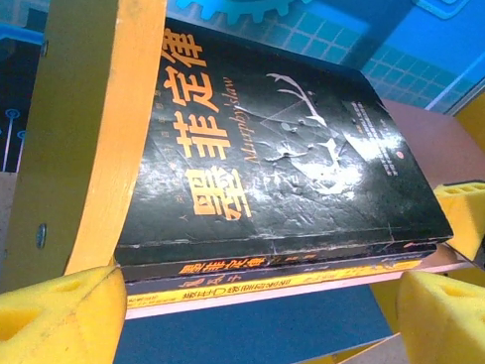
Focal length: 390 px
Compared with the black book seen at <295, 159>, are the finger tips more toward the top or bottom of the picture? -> The finger tips are nearer the bottom of the picture than the black book seen at <295, 159>.
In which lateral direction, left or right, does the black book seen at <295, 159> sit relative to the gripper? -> I'd say right.
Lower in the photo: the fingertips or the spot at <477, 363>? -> The spot at <477, 363> is lower in the photo.
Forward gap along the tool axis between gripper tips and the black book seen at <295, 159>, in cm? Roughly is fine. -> Approx. 11 centimeters.
